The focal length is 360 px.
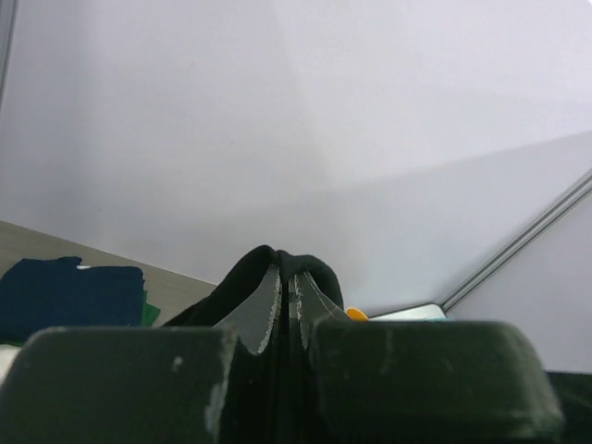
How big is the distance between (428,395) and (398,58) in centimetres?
72.2

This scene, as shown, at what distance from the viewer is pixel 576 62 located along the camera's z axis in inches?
27.67

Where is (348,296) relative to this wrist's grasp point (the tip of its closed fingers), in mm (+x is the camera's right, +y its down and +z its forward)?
(153, 192, 908)

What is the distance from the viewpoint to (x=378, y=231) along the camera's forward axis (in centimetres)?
91.6

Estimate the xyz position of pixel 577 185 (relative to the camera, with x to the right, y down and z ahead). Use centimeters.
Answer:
(70.4, -9.7, 90.1)

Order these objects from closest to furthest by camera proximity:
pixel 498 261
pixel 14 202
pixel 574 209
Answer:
pixel 14 202, pixel 574 209, pixel 498 261

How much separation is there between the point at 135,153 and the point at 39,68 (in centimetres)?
19.5

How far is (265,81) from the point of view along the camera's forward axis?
25.66 inches

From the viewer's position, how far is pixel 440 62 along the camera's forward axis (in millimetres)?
669

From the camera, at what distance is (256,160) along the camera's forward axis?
746 mm

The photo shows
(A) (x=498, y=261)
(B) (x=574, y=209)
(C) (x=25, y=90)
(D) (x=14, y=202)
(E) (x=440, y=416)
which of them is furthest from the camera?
(A) (x=498, y=261)

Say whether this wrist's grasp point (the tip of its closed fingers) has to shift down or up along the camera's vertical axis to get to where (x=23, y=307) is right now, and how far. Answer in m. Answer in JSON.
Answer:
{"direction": "down", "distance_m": 0.118}

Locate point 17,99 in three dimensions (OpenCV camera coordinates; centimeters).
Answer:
(-47.6, -21.2, 61.1)

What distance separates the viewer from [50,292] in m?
0.633

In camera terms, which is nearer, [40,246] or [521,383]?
[521,383]

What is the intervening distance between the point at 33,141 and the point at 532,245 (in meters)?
1.180

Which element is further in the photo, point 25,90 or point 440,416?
point 25,90

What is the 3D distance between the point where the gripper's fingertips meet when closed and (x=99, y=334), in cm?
11.7

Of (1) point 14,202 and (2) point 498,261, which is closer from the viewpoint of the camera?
(1) point 14,202

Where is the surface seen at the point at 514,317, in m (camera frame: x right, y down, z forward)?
(0.574, 0.247, 0.947)

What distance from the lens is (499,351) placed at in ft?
0.107

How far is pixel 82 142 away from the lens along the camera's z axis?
672 millimetres

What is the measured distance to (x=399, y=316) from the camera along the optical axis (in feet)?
3.575

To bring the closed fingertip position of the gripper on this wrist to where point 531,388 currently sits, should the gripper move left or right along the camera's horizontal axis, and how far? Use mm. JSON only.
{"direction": "right", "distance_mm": 23}

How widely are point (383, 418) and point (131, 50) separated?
0.696 m

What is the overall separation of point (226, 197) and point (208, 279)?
260 mm

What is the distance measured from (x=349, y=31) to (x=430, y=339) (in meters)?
0.681
